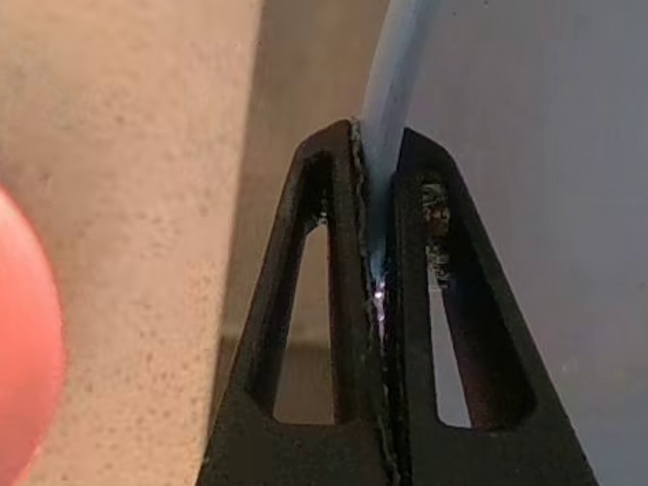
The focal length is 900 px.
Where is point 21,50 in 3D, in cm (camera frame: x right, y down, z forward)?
(-13.2, -8.4, 37.8)

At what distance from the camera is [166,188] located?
0.410 metres

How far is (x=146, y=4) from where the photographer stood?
0.393 metres

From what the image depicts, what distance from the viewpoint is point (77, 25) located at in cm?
38.5

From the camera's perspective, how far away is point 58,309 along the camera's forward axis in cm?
38.4

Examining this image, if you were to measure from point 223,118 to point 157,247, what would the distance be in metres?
0.067

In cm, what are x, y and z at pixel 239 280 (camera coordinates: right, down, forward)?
(-4.1, 1.7, 42.7)

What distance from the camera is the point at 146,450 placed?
0.430 metres

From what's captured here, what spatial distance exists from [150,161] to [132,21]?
0.064 meters

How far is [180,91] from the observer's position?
15.90 inches

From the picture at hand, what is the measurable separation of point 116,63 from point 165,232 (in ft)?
0.264

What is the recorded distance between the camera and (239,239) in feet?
1.397

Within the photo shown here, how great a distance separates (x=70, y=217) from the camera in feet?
1.304

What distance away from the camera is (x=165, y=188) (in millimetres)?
410

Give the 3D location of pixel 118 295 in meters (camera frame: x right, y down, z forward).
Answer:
(-0.095, 0.024, 0.412)
